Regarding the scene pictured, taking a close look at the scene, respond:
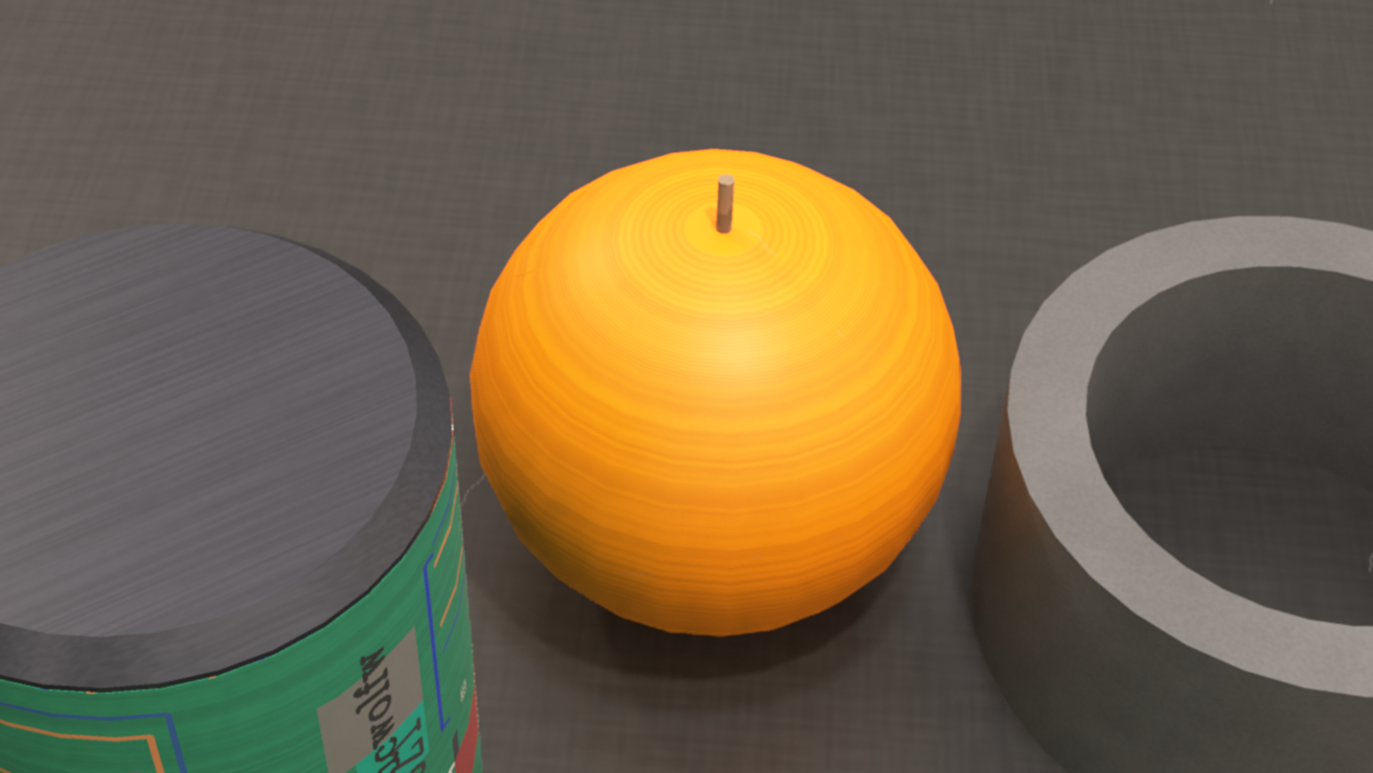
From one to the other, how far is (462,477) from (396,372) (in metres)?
0.133

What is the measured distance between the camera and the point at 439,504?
26.1cm

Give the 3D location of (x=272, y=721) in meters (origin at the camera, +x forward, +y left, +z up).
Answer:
(0.252, 0.048, -0.039)

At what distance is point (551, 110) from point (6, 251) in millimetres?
117

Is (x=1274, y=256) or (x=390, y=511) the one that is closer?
(x=390, y=511)

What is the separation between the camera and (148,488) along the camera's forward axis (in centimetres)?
25.3

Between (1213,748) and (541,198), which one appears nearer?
(1213,748)

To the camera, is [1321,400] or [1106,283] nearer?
[1106,283]

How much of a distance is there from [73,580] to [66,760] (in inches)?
0.90

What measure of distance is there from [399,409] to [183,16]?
0.252 meters

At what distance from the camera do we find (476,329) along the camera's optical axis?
16.64 inches

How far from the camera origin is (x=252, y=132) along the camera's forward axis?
1.508 feet

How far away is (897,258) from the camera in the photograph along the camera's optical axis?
1.130 ft

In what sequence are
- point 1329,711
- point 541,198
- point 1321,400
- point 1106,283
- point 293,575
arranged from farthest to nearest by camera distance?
point 541,198, point 1321,400, point 1106,283, point 1329,711, point 293,575

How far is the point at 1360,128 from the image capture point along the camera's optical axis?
469mm

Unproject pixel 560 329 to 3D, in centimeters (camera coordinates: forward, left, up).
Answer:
(33.2, 1.9, 0.9)

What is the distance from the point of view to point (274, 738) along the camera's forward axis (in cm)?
25.4

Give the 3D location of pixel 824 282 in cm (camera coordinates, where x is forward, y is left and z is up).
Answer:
(33.1, -2.1, 1.6)

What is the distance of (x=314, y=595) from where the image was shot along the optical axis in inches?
9.65

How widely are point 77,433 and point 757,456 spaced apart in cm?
10.6

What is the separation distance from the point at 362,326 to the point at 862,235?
0.328 ft

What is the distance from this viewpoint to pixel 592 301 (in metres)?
0.331

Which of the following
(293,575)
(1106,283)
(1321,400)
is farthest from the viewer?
(1321,400)
